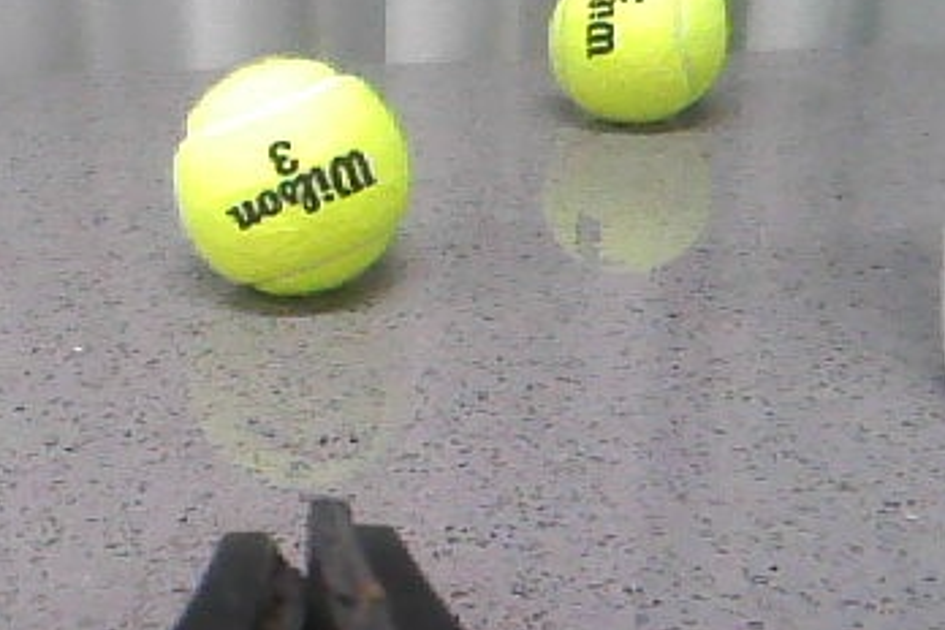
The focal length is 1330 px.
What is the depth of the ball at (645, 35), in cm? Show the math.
Real span ≈ 6.5 cm
Opposite edges: (549, 35), (726, 35)
Span in the image = 726 - 549 = 177 px
Depth = focal length · real span / span in the image = 1330 · 6.5 / 177 = 48.8 cm
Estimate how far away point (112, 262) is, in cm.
42.0
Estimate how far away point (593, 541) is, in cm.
26.7
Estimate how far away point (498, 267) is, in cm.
40.4
